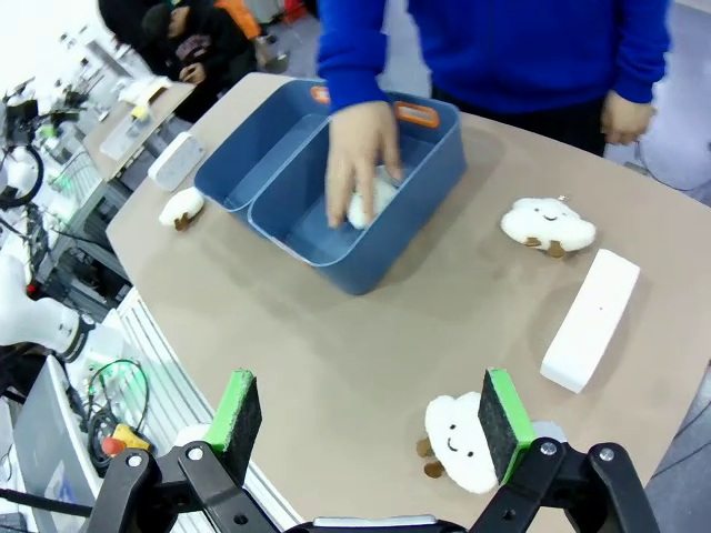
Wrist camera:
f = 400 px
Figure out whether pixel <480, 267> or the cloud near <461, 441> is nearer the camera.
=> the cloud near <461, 441>
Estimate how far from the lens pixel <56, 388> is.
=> approx. 87.0 cm
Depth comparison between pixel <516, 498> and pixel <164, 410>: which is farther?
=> pixel <164, 410>
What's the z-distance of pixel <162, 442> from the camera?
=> approx. 72.0 cm
